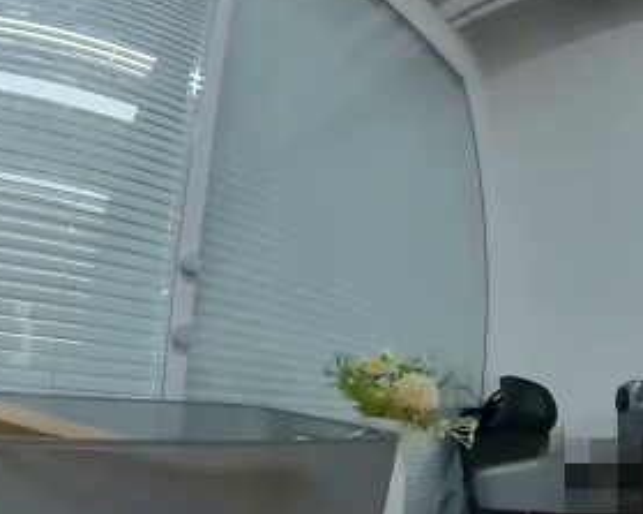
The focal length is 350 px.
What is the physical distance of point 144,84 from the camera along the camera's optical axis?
54.4 cm

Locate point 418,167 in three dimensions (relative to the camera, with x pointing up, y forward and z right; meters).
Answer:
(0.272, 1.117, 0.289)

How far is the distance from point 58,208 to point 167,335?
0.23m

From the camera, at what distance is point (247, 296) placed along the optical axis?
0.58 m

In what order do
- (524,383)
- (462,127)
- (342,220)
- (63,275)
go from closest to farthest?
(63,275) → (342,220) → (524,383) → (462,127)

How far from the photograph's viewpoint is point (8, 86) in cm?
38.9

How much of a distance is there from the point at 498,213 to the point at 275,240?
1103 millimetres

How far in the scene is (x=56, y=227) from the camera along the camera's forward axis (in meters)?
0.39

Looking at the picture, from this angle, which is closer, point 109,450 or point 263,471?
point 109,450

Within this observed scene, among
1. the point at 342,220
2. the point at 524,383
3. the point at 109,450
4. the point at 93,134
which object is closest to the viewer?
the point at 109,450

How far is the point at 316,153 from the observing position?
2.622ft

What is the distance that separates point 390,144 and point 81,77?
0.77 meters

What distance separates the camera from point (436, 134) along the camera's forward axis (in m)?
1.28

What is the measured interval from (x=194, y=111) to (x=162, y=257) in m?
0.28

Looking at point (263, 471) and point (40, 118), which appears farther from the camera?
point (40, 118)

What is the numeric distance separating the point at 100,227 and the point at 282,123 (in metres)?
0.44

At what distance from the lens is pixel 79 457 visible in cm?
10.6

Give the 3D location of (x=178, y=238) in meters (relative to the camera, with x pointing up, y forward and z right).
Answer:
(0.036, 0.503, -0.208)

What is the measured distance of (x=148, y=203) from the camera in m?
0.49

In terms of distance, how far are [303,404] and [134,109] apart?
0.59 meters

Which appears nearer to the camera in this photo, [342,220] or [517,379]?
[342,220]

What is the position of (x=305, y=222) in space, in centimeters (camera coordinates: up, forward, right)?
(6.9, 72.3, -3.1)

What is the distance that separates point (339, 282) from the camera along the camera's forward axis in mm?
757
